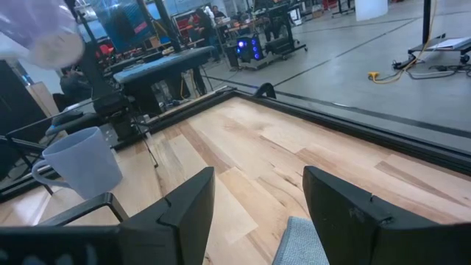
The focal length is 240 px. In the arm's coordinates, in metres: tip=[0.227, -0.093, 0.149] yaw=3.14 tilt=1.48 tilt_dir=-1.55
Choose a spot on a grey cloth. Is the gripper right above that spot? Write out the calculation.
Grey cloth: pixel (303, 246)
Going straight down, the gripper lands: below the picture
Error right in the picture ≈ 0.021 m
Error up in the picture ≈ 0.079 m
Picture right, in the arm's axes = (cos(yaw), sin(yaw)) = (cos(3.14), sin(3.14)) = (-1.000, 0.002)
Picture up, in the arm's axes = (-sin(yaw), cos(yaw)) = (-0.002, -1.000)
Move = error right × picture right + error up × picture up = 0.021 × (-1.000, 0.002) + 0.079 × (-0.002, -1.000) = (-0.021, -0.079) m
New position = tip + move = (0.227, -0.093) + (-0.021, -0.079) = (0.206, -0.172) m
Length of the move = √((-0.021)² + (-0.079)²) = 0.082 m
Lined up (within 0.02 m)? 0.082 ≥ 0.02, so no
